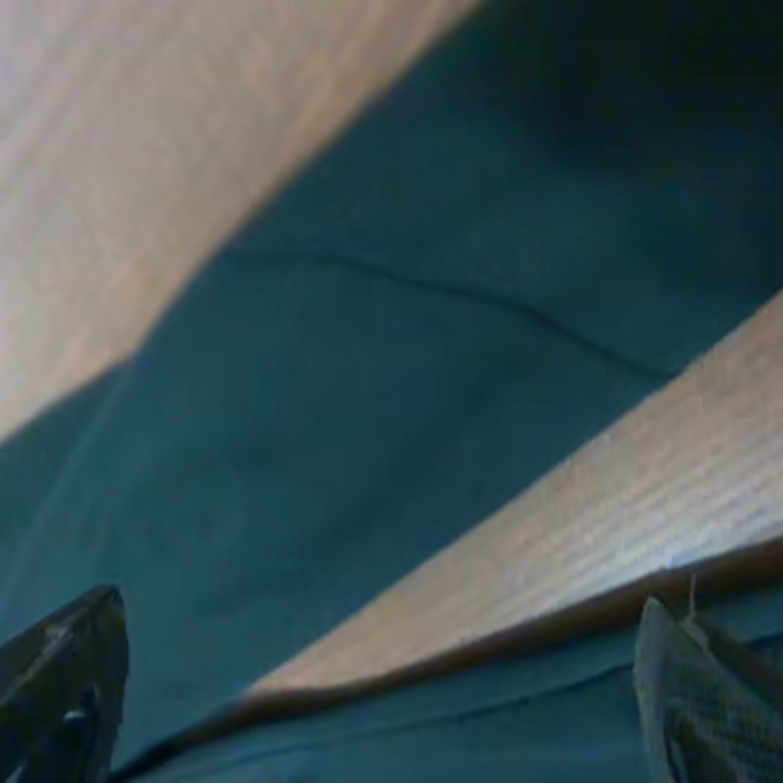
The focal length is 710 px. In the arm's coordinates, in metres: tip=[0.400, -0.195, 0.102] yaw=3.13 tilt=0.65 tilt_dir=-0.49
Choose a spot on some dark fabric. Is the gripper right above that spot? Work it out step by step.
Dark fabric: at (623, 153)
Going straight down, the gripper lands at: (620, 472)
Gap right in the picture ≈ -0.003 m
Gap up in the picture ≈ 0.082 m
Picture right, in the arm's axes = (cos(yaw), sin(yaw)) = (cos(3.13), sin(3.13)) = (-1.000, 0.012)
Picture up, in the arm's axes = (-sin(yaw), cos(yaw)) = (-0.012, -1.000)
Move = gap right × picture right + gap up × picture up = -0.003 × (-1.000, 0.012) + 0.082 × (-0.012, -1.000) = (0.002, -0.082) m
New position = tip + move = (0.400, -0.195) + (0.002, -0.082) = (0.402, -0.277) m
Distance to move = √(0.002² + (-0.082)²) = 0.082 m
Lined up (within 0.02 m)? 0.082 ≥ 0.02, so no
